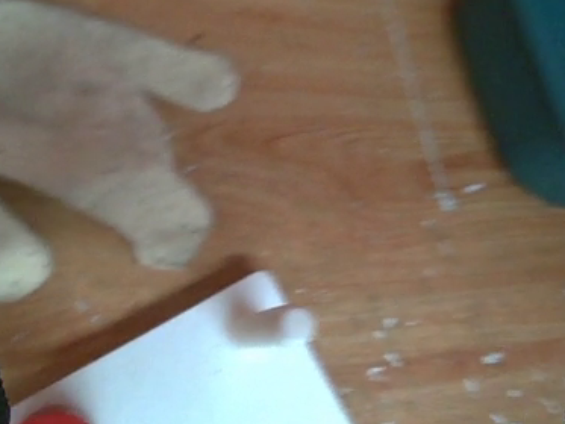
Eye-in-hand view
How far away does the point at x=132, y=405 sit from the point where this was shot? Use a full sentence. The point at x=132, y=405 lies at roughly 0.220 m from the camera.
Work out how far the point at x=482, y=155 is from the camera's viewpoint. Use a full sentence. Relative to the camera, the point at x=482, y=155 sits at a depth of 0.314 m.
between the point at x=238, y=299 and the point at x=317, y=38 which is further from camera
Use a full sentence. Between the point at x=317, y=38 and the point at x=238, y=299, the one that lies farther from the camera is the point at x=317, y=38.
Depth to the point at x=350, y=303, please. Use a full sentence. The distance from the camera to the point at x=350, y=303 comes out to 0.271 m.
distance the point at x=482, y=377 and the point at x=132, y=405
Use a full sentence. distance from the point at x=482, y=377 to the point at x=132, y=405 is roughly 0.162 m
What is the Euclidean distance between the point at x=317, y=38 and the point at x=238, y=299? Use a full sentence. From the point at x=317, y=38 to the point at x=238, y=299 it is 0.142 m.
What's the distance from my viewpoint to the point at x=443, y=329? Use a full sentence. The depth at the point at x=443, y=329 is 0.283 m.
